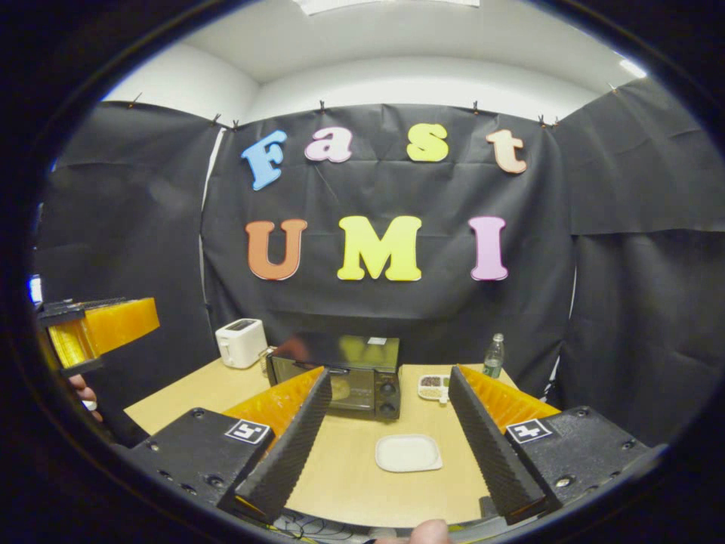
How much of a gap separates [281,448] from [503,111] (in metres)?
1.664

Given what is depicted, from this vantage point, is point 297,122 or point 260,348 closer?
point 260,348

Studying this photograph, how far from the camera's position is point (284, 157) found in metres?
1.024

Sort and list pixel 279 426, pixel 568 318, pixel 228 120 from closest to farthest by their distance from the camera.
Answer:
pixel 279 426 < pixel 568 318 < pixel 228 120

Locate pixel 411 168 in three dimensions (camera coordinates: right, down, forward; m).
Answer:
(0.208, -0.525, 0.969)

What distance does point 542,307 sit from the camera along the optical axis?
2.730ft

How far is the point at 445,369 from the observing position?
767 millimetres

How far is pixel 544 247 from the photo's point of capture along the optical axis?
0.851 metres

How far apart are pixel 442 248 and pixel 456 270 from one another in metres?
0.117

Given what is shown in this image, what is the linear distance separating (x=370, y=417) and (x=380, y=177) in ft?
3.341

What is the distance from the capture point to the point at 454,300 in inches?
36.01

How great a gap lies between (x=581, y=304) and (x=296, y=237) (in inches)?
51.18

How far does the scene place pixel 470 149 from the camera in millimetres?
927

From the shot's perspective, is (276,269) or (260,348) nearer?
(260,348)

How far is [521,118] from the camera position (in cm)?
88.4

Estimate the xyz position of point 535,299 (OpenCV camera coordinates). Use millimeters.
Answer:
(741, 133, 847)

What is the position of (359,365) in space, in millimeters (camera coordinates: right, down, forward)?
(-10, 242, 519)

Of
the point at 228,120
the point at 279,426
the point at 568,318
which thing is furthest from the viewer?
the point at 228,120

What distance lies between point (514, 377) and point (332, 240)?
1087mm

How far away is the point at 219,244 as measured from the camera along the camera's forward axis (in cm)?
96.9

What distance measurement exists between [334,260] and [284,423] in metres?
0.938

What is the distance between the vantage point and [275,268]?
1018 millimetres
